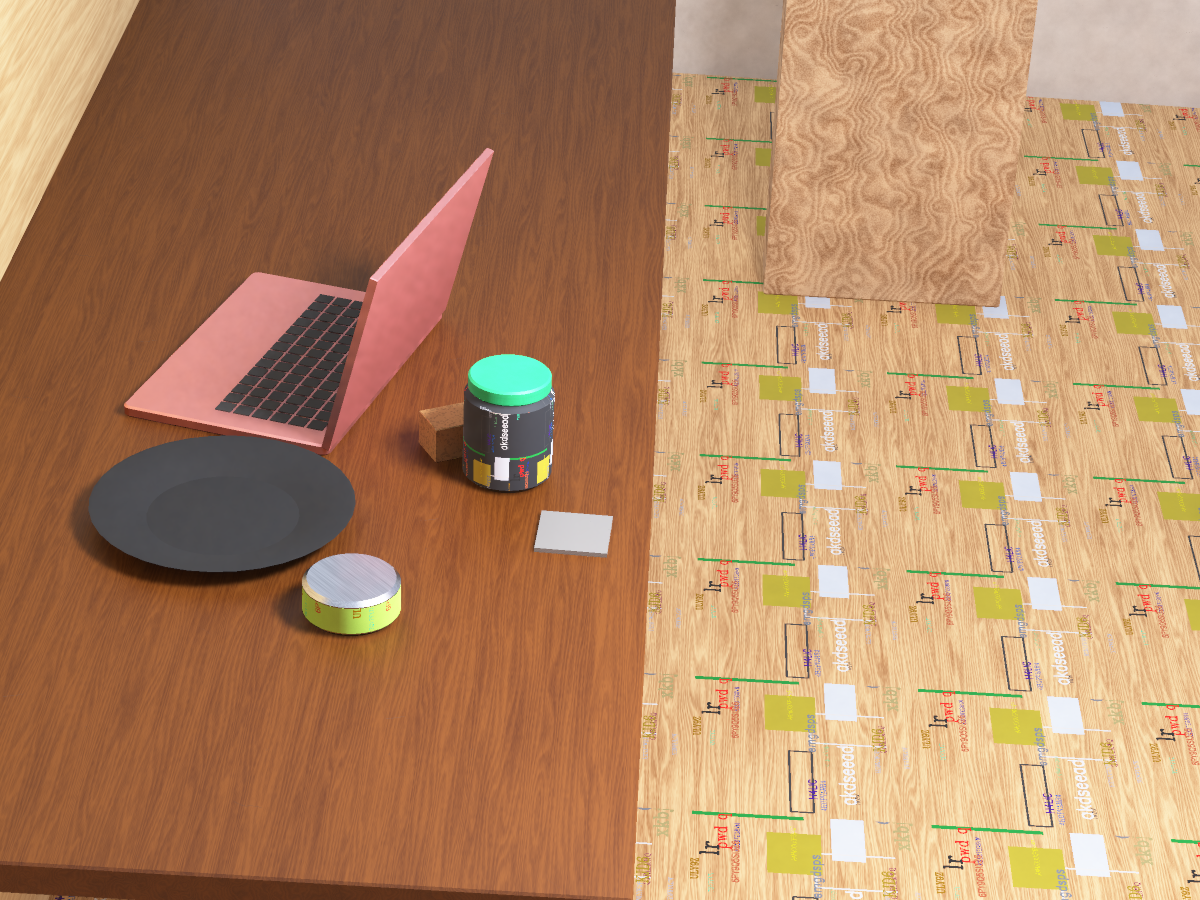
Depth to the tile near (573, 534), please. Answer: 8.5 feet.
I'd like the distance from the camera to the can near (351, 594). Answer: 8.0 feet.
please estimate depth for the point at (595, 417) Answer: 9.2 feet.
